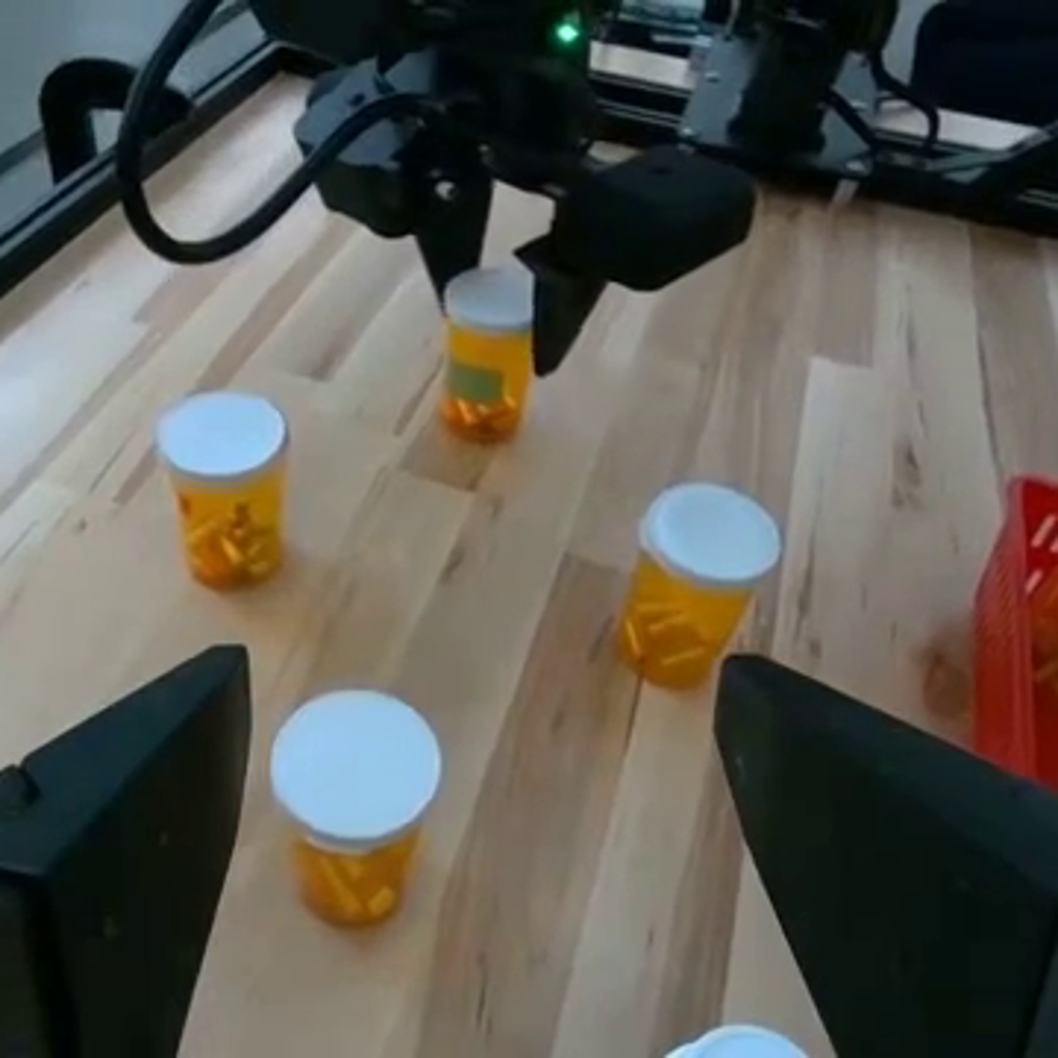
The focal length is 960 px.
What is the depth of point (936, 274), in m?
0.57
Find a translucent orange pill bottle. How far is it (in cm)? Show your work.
Pixel: (224, 427)
Endpoints: (221, 392), (221, 586)
Size in the image = 586 − 392 = 194 px
Real size ≈ 7.4 cm
Distance = focal length × real size / size in the image = 960 × 7.4 / 194 = 36.6 cm
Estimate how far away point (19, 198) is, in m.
2.18
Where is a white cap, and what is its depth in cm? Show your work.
Pixel: (357, 762)
Endpoints: (271, 769), (439, 769)
Size in the image = 439 − 271 = 168 px
Real size ≈ 4.4 cm
Distance = focal length × real size / size in the image = 960 × 4.4 / 168 = 25.1 cm
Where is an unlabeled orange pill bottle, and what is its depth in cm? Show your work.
Pixel: (709, 530)
Endpoints: (635, 666), (739, 491)
Size in the image = √((739 − 635)² + (666 − 491)²) = 204 px
Real size ≈ 7.3 cm
Distance = focal length × real size / size in the image = 960 × 7.3 / 204 = 34.4 cm
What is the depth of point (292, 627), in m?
0.36
